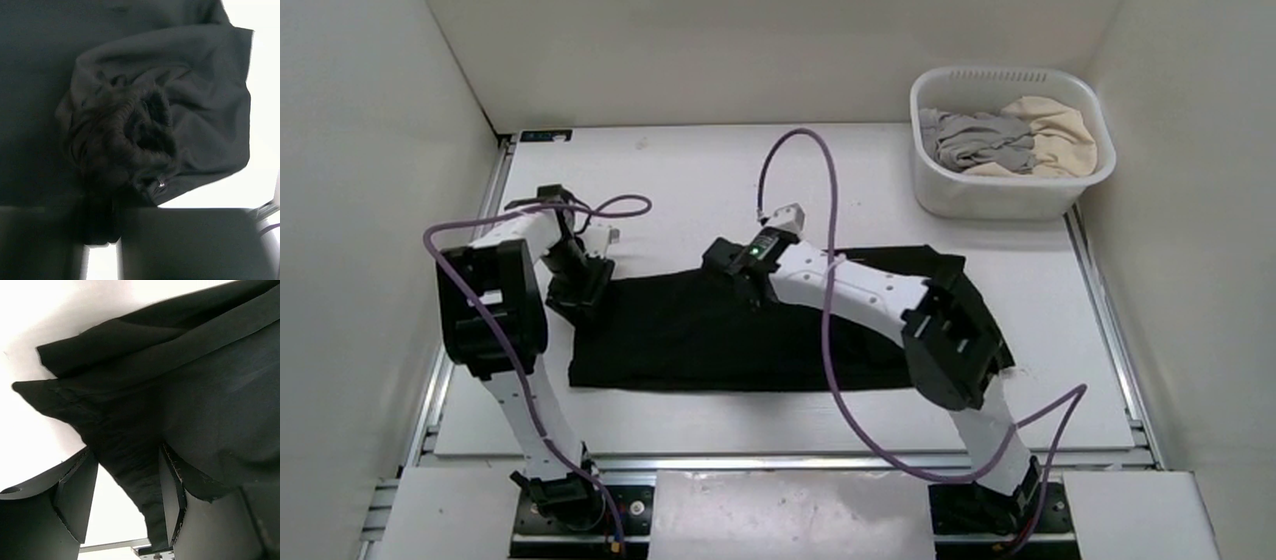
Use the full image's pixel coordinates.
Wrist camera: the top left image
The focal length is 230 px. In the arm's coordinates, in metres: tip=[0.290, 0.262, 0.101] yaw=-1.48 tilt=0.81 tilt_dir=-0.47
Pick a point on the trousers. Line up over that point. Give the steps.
Trousers: at (120, 134)
Going straight down, the gripper lands at: (66, 144)
Offset right in the picture: about -0.001 m
Offset up in the picture: about 0.025 m
Picture right, in the arm's axes = (cos(yaw), sin(yaw)) = (cos(-1.48), sin(-1.48)) = (0.091, -0.996)
Picture up, in the arm's axes = (-sin(yaw), cos(yaw)) = (0.996, 0.091)
Move = offset right * picture right + offset up * picture up = -0.001 * (0.091, -0.996) + 0.025 * (0.996, 0.091) = (0.025, 0.003) m
New position = tip + move = (0.290, 0.262) + (0.025, 0.003) = (0.315, 0.265) m
Length of the move = sqrt(0.025^2 + 0.003^2) = 0.025 m
Already lined up (within 0.02 m)? 0.025 >= 0.02, so no
